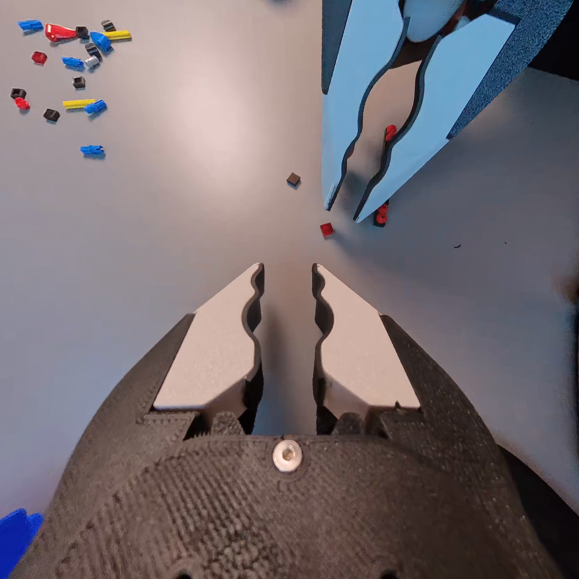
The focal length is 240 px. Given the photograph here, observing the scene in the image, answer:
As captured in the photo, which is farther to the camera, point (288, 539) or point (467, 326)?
point (467, 326)

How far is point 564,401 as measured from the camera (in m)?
0.162

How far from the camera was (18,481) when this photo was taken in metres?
0.137

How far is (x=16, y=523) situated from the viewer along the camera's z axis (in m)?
0.112

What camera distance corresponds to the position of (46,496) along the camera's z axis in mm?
136

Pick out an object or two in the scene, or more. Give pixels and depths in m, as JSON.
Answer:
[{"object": "small red tile", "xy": [326, 229], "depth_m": 0.180}, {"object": "black tile", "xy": [293, 179], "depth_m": 0.186}]

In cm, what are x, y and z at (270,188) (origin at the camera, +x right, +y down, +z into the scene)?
(-1.4, -7.8, 18.7)

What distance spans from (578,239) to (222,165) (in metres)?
0.284

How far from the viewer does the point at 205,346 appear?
0.264 feet

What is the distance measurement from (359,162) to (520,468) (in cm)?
22.7

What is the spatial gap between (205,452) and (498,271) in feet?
0.727

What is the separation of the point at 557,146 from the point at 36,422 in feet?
1.430

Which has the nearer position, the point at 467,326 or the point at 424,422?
the point at 424,422

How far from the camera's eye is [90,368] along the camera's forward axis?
15.3 cm

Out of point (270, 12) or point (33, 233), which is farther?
point (270, 12)

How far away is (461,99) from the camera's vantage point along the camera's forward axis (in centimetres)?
11.3

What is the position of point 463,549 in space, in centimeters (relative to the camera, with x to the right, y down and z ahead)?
(2.8, 4.2, 3.9)

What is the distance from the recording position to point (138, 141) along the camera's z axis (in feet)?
0.625
